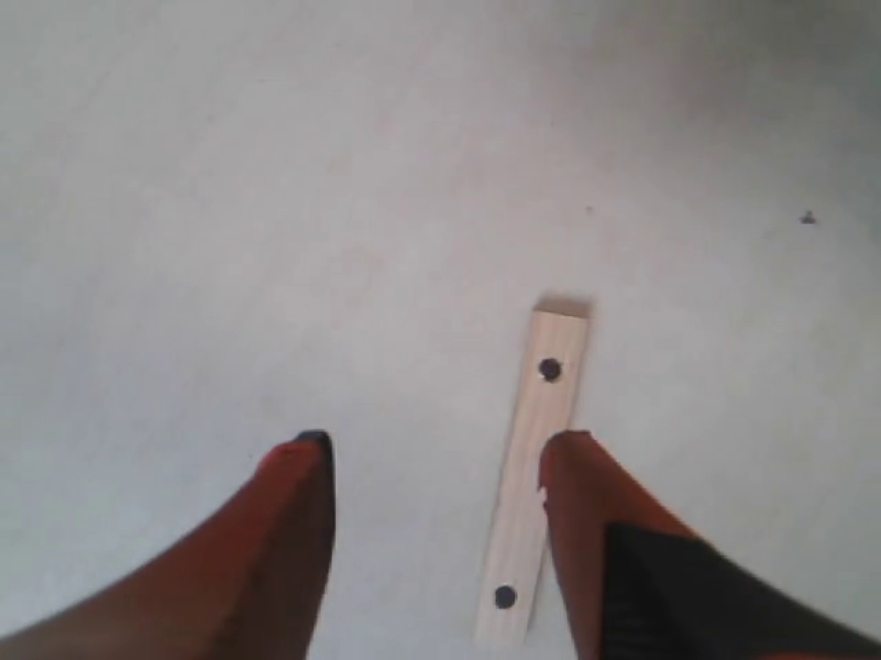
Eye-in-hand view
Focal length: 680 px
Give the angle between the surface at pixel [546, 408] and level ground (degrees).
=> 2 deg.
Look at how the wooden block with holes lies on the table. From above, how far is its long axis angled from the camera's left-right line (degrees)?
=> 79 deg.
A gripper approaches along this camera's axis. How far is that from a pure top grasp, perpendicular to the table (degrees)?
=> 6 deg.
